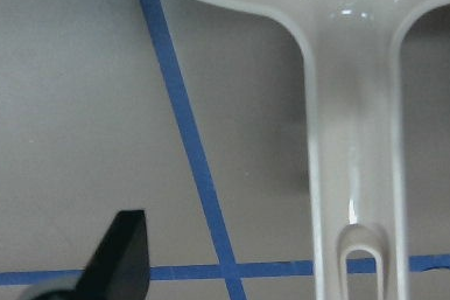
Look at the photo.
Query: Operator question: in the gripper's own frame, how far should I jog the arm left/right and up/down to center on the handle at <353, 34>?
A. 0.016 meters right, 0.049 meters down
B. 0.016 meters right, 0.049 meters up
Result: B. 0.016 meters right, 0.049 meters up
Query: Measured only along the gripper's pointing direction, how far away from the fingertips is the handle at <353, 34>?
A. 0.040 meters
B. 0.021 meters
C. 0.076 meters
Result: A. 0.040 meters
